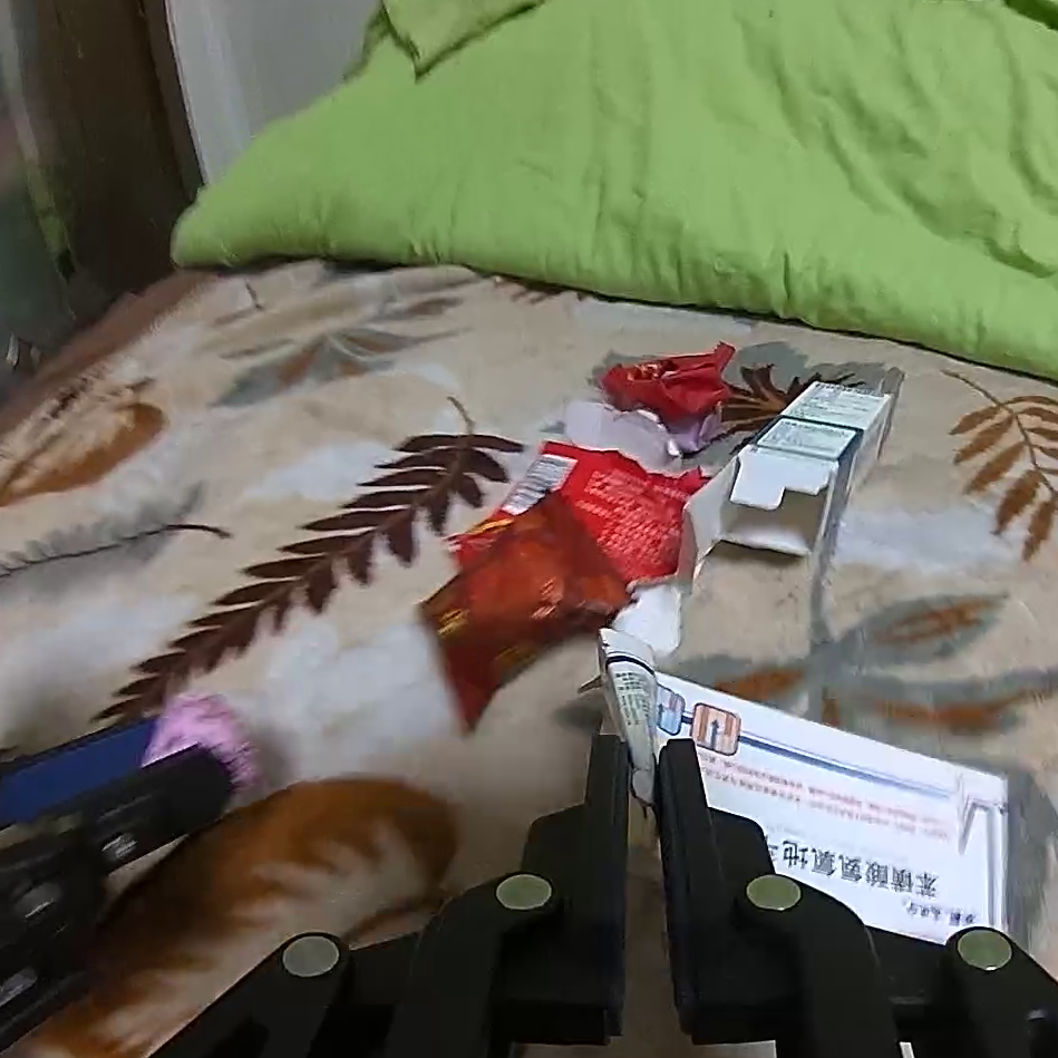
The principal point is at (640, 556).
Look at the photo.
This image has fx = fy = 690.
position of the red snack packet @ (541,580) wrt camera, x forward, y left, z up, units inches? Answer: 7.8, 1.0, 0.0
